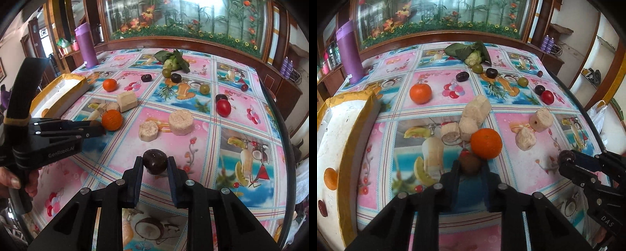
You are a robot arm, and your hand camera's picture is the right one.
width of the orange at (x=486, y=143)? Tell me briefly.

34 mm

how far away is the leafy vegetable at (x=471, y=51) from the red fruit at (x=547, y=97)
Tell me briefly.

Roughly 205 mm.

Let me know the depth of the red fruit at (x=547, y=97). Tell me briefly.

That's 207 mm.

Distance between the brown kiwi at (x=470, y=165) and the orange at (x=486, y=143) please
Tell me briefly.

They're about 27 mm apart.

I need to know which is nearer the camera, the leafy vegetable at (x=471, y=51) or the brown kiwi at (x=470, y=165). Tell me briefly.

The brown kiwi is nearer.

